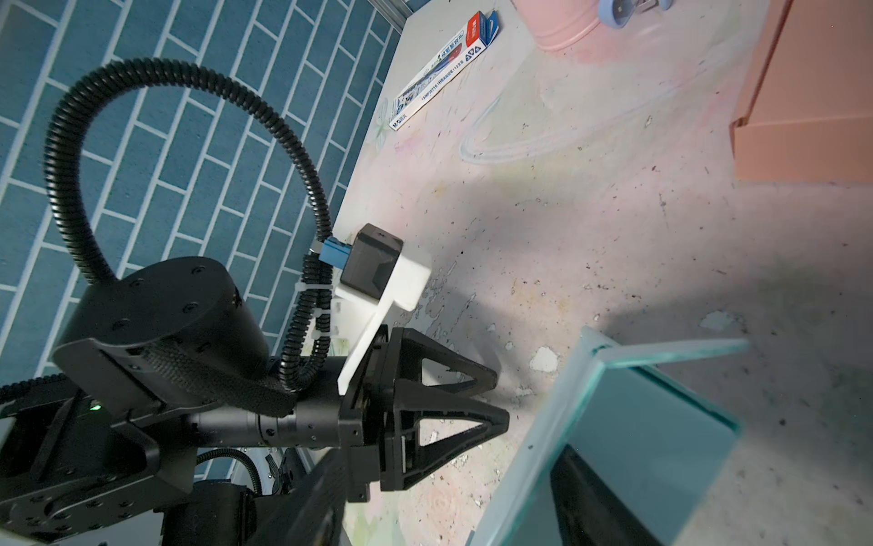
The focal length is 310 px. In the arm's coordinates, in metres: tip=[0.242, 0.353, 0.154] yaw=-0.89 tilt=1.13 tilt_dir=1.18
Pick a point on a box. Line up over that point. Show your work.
Box: at (471, 40)
Spot straight below the gripper: (608, 452)
Offset right in the picture ≈ -0.053 m
Offset up in the picture ≈ 0.427 m
Picture right, in the arm's axes = (cos(yaw), sin(yaw)) = (cos(-0.89), sin(-0.89)) = (0.629, -0.777)
Picture up, in the arm's axes = (-sin(yaw), cos(yaw)) = (0.777, 0.629)
Move = offset right * picture right + offset up * picture up = -0.053 * (0.629, -0.777) + 0.427 * (0.777, 0.629) = (0.298, 0.310) m
New position = tip + move = (0.242, 0.353) + (0.298, 0.310) = (0.540, 0.663) m
Length of the move = sqrt(0.298^2 + 0.310^2) = 0.430 m
Already lined up (within 0.02 m)? 0.430 >= 0.02, so no
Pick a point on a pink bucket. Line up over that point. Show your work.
Pink bucket: at (559, 21)
Spot straight below the gripper: (608, 452)
Offset right in the picture ≈ 0.044 m (as if seen from straight overhead; perspective puts the point's pixel left of the landing spot)
Offset up in the picture ≈ 0.318 m
Picture right, in the arm's axes = (cos(yaw), sin(yaw)) = (cos(-0.89), sin(-0.89)) = (0.629, -0.777)
Picture up, in the arm's axes = (-sin(yaw), cos(yaw)) = (0.777, 0.629)
Move = offset right * picture right + offset up * picture up = 0.044 * (0.629, -0.777) + 0.318 * (0.777, 0.629) = (0.275, 0.166) m
New position = tip + move = (0.242, 0.353) + (0.275, 0.166) = (0.517, 0.519) m
Length of the move = sqrt(0.275^2 + 0.166^2) = 0.321 m
Already lined up (within 0.02 m)? 0.321 >= 0.02, so no
